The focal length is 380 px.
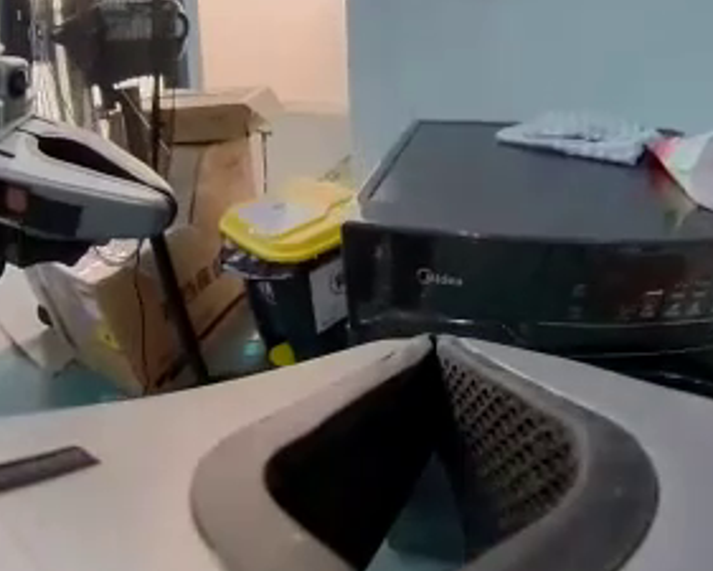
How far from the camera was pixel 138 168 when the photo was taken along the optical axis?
231 millimetres

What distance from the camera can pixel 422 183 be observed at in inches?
18.39

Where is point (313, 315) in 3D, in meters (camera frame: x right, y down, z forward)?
(-0.119, 0.085, 1.122)

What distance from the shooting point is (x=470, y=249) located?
364 millimetres

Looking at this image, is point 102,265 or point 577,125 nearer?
point 577,125

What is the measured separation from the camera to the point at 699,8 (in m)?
0.572

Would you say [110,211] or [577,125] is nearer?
[110,211]

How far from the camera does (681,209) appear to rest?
1.104ft

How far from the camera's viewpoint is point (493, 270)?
14.47 inches

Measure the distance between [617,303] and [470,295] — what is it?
0.153 m

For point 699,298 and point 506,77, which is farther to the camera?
point 506,77

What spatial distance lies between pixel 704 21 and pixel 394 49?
0.903 metres

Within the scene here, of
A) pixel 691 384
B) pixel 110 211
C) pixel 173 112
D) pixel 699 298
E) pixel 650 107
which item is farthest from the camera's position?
pixel 173 112

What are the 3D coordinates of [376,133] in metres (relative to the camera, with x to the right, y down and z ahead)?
(0.051, -0.454, 1.103)

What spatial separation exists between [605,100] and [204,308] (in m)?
1.478

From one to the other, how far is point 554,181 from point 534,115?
2.088 ft

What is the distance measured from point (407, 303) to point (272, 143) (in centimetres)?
127.2

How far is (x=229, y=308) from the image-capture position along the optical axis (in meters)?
1.564

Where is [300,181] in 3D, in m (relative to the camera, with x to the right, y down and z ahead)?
(-0.199, -0.347, 1.306)

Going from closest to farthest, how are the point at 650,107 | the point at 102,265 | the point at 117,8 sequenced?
the point at 117,8
the point at 650,107
the point at 102,265

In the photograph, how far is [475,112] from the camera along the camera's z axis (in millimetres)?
976

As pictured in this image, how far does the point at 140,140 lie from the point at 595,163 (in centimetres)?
81.5

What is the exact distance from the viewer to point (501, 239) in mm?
348
